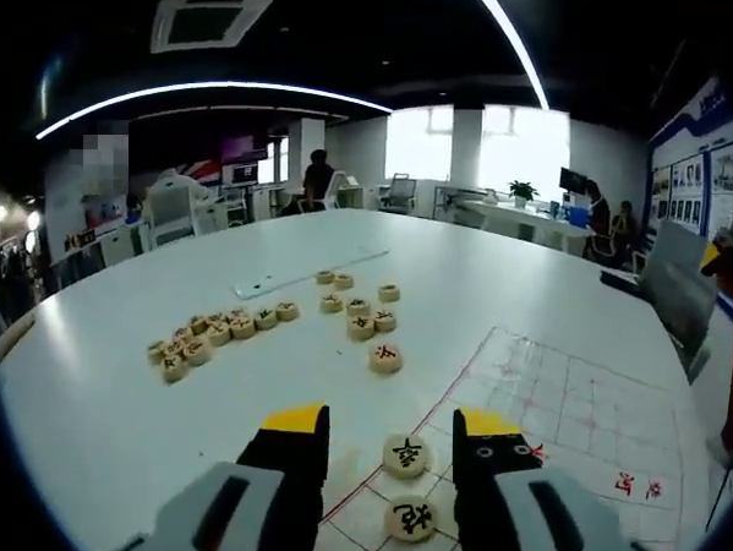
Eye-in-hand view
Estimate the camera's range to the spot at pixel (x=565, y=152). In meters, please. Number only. 3.05
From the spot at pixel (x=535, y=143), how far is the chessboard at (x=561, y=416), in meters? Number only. 4.94
